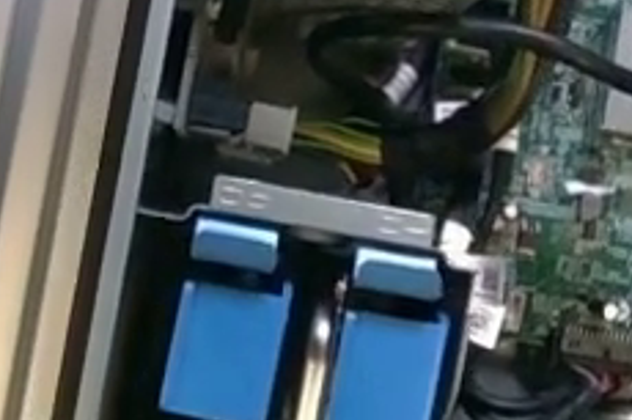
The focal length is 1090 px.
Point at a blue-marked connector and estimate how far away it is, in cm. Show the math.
Location: (232, 322)
Opposite edges: (176, 313), (282, 334)
Size in the image = √((282 - 176)² + (334 - 313)²) = 108 px
Physical size ≈ 2.1 cm
Distance = focal length × physical size / size in the image = 1090 × 2.1 / 108 = 21.2 cm
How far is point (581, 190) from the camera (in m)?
0.355
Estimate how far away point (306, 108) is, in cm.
34.9
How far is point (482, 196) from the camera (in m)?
0.301
